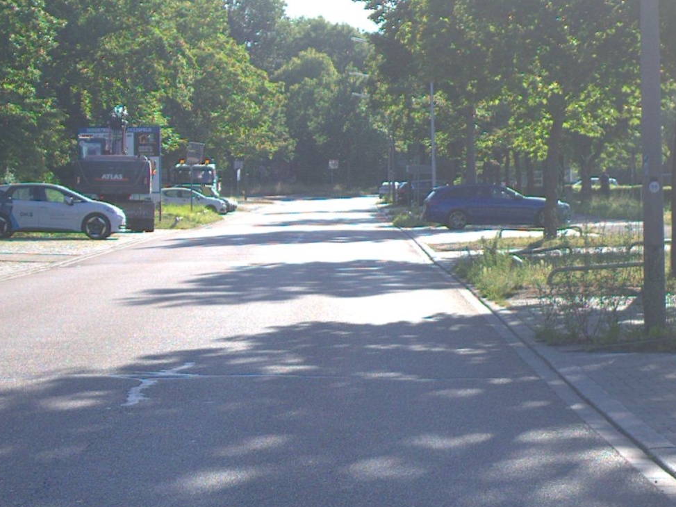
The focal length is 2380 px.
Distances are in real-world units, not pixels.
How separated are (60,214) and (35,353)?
46.3m

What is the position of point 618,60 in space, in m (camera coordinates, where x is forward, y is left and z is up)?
(33.03, -3.89, 2.65)

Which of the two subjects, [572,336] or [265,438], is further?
[572,336]

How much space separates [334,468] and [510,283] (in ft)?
61.1

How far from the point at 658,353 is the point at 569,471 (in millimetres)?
7961

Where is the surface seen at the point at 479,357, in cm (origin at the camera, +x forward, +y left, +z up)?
(2030, -121, -88)

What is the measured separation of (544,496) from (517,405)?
4799 millimetres

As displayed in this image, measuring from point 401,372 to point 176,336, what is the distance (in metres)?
4.32

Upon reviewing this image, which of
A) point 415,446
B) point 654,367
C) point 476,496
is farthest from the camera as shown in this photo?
point 654,367

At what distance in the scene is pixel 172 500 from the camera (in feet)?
36.9

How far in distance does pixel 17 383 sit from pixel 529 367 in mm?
4264

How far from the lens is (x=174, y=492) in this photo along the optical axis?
37.8 feet

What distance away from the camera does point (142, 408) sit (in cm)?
1557

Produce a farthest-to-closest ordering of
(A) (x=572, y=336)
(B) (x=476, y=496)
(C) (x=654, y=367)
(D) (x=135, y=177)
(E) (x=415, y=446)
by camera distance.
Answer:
1. (D) (x=135, y=177)
2. (A) (x=572, y=336)
3. (C) (x=654, y=367)
4. (E) (x=415, y=446)
5. (B) (x=476, y=496)

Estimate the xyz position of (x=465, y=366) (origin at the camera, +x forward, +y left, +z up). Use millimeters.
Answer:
(19179, -1027, -906)

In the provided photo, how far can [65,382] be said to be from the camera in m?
17.3

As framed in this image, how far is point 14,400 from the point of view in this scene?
636 inches

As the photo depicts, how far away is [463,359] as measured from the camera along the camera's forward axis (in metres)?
20.0

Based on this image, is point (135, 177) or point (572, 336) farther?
point (135, 177)

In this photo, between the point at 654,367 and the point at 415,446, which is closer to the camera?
the point at 415,446

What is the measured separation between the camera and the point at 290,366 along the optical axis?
62.3 ft

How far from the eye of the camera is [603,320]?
2138 centimetres

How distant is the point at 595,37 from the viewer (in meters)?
34.6
